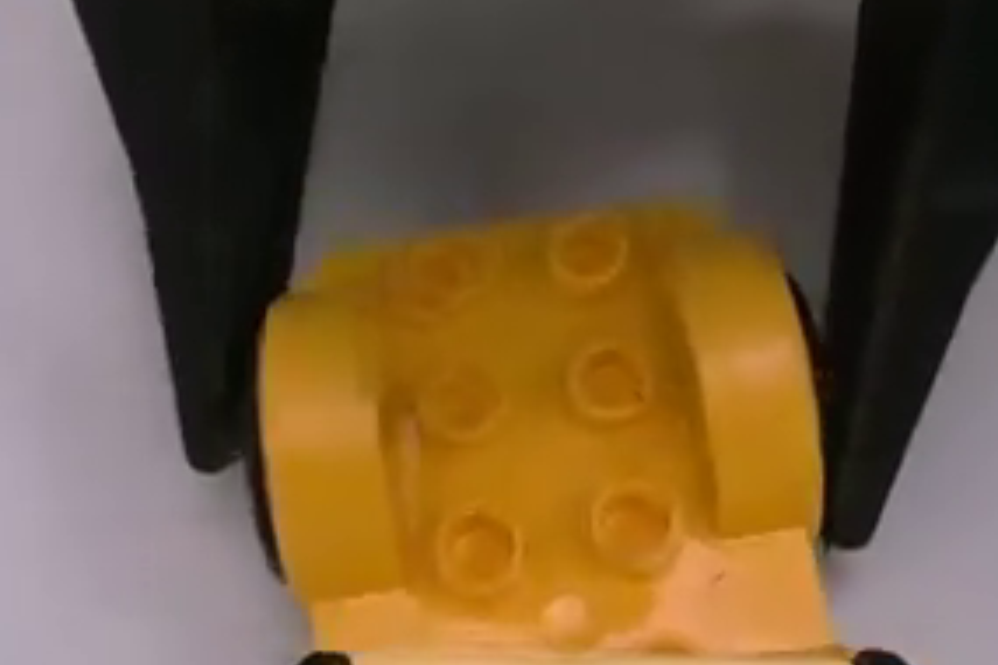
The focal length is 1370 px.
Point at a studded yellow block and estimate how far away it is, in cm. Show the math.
Pixel: (541, 425)
Edges: (268, 468), (815, 422)
Size in the image = sqrt((815 - 268)^2 + (468 - 422)^2) = 549 px
True size ≈ 5.4 cm
Depth = focal length * true size / size in the image = 1370 * 5.4 / 549 = 13.5 cm
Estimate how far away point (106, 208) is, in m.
0.185
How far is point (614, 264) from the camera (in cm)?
14.6
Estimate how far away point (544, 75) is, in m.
0.196
